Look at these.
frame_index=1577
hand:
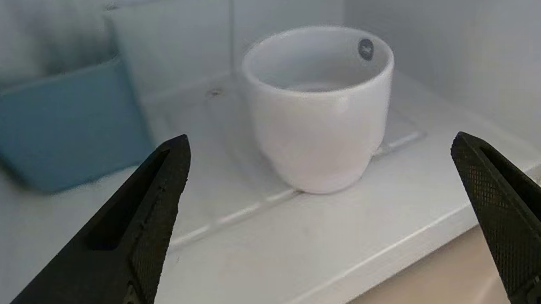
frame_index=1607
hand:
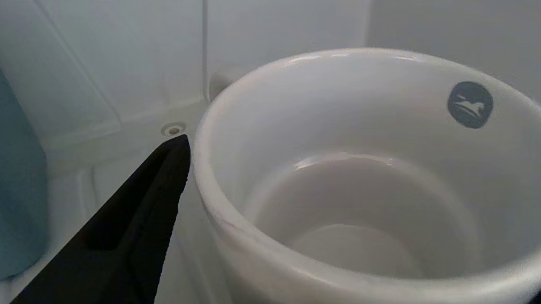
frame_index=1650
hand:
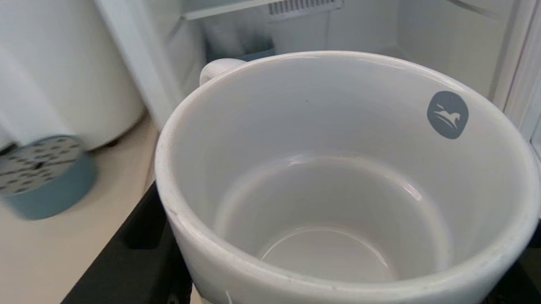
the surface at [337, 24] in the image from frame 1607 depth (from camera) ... 9 in
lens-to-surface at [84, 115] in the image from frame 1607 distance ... 7 in
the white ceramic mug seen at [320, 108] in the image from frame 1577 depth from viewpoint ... 6 in
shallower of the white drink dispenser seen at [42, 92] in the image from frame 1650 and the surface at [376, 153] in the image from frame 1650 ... the surface at [376, 153] in the image from frame 1650
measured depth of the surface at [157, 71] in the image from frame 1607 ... 8 in
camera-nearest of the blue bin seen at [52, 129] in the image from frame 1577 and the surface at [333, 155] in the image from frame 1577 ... the surface at [333, 155] in the image from frame 1577
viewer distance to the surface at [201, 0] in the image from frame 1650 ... 18 in
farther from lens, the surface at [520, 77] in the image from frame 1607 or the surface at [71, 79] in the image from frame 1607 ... the surface at [71, 79] in the image from frame 1607
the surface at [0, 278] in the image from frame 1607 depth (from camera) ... 5 in
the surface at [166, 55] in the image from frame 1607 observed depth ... 8 in
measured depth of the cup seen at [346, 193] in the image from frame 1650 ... 5 in
